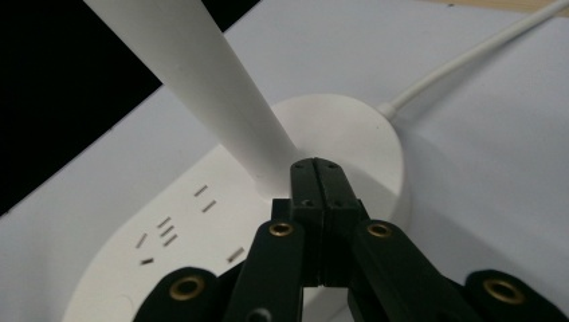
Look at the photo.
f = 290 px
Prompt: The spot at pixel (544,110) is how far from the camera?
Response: Looks like 132 mm.

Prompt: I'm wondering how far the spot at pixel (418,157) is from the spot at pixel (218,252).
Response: Around 106 mm, point to point.

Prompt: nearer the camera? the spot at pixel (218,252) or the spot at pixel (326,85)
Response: The spot at pixel (218,252) sits closer.

